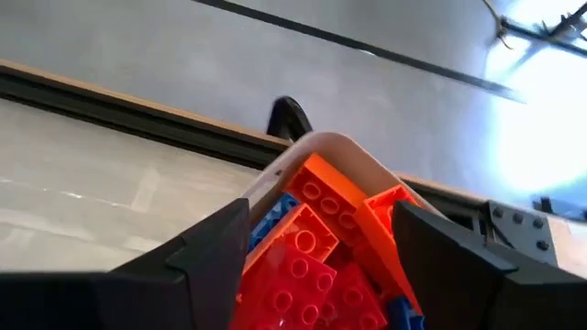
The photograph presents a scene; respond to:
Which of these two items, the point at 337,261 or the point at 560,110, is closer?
the point at 337,261

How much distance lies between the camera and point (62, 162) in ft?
0.761

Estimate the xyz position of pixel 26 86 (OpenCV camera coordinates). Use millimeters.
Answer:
(-217, -63, 240)

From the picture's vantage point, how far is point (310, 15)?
5.548 ft

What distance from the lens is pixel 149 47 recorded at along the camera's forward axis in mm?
1392

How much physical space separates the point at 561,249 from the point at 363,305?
0.256 m

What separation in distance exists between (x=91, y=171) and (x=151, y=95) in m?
1.164

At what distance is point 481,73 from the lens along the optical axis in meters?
1.757

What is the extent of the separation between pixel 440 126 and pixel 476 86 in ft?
1.450

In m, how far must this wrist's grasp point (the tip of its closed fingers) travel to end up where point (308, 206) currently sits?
0.075

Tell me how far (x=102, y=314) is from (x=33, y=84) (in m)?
0.291

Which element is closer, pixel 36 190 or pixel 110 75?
pixel 36 190

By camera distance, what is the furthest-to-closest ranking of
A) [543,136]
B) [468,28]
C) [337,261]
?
[468,28] > [543,136] > [337,261]

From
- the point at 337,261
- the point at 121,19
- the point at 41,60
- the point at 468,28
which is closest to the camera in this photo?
the point at 337,261

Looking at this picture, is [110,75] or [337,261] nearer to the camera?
[337,261]

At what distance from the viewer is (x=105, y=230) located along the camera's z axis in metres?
0.217

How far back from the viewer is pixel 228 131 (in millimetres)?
258

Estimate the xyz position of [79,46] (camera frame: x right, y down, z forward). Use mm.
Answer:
(-956, -527, 1324)

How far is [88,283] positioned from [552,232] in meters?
0.384

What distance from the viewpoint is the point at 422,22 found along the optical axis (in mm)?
1859

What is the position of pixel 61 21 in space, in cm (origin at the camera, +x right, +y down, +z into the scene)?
(-106.8, -66.0, 136.9)

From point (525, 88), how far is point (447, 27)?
59.5 cm

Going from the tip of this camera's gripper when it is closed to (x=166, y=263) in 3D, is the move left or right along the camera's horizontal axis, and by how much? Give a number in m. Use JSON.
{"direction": "left", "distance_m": 0.037}

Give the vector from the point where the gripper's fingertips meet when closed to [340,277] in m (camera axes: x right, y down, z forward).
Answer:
(0.016, 0.045, 0.057)

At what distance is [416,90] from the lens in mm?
1581

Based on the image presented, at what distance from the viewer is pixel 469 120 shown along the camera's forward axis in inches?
61.62

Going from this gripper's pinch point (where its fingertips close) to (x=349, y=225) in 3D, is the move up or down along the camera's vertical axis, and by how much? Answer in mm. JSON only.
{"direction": "down", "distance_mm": 22}
